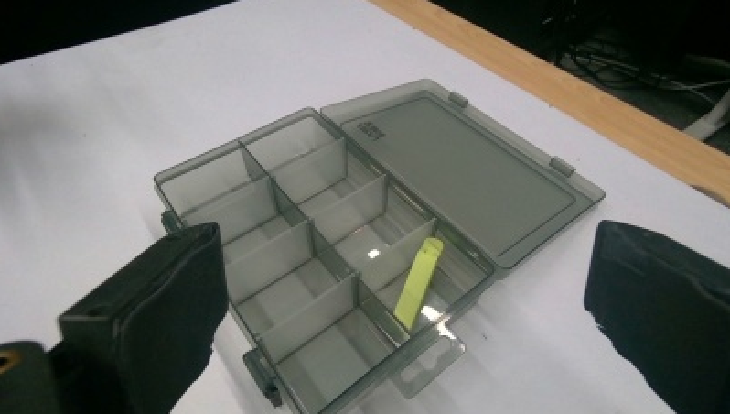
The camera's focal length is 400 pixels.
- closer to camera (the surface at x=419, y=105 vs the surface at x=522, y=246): The surface at x=522, y=246.
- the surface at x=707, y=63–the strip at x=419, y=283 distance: 2008 millimeters.
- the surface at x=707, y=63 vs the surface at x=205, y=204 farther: The surface at x=707, y=63.
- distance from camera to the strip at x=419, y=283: 240 millimeters.
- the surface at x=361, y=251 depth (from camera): 282 millimeters.
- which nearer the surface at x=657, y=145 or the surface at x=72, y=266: The surface at x=72, y=266.
